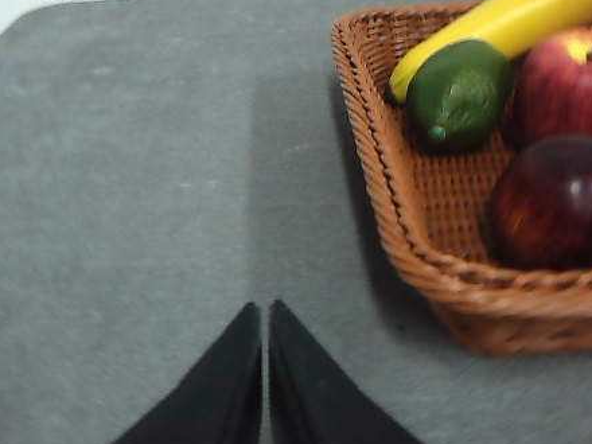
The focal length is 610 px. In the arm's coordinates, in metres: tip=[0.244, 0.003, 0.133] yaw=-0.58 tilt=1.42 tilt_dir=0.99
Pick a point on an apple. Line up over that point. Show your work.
Apple: pixel (588, 82)
Spot straight below the gripper: below the picture
Error right in the picture ≈ 0.160 m
Error up in the picture ≈ 0.197 m
Picture right, in the arm's axes = (cos(yaw), sin(yaw)) = (cos(-0.58), sin(-0.58)) = (0.836, -0.548)
Picture up, in the arm's axes = (-sin(yaw), cos(yaw)) = (0.548, 0.836)
Move = error right × picture right + error up × picture up = 0.160 × (0.836, -0.548) + 0.197 × (0.548, 0.836) = (0.242, 0.077) m
Goal = tip + move = (0.244, 0.003) + (0.242, 0.077) = (0.486, 0.080) m
Distance to move = √(0.242² + 0.077²) = 0.254 m
Lined up already (within 0.02 m)? 0.254 ≥ 0.02, so no
